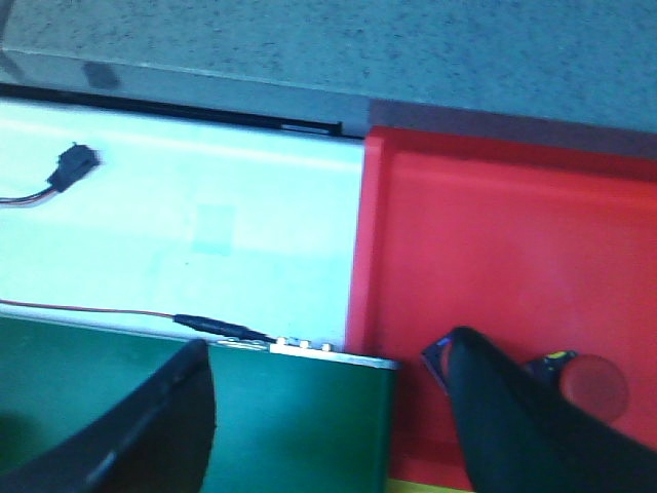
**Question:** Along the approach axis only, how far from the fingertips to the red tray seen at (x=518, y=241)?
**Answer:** Looks like 0.26 metres.

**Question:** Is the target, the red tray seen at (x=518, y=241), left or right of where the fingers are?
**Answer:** Easy: right.

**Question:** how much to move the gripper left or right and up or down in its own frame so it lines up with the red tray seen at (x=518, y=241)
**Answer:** Shift 0.15 metres to the right and 0.07 metres down.

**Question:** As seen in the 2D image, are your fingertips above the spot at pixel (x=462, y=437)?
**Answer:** Yes.

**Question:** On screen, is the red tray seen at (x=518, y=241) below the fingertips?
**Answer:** No.

